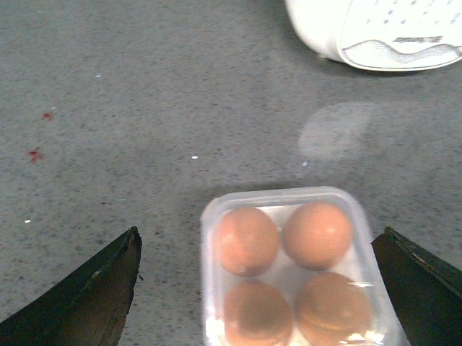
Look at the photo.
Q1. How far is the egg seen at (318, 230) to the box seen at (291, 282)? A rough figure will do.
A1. 3 centimeters.

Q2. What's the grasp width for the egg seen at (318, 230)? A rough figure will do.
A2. 4 centimeters.

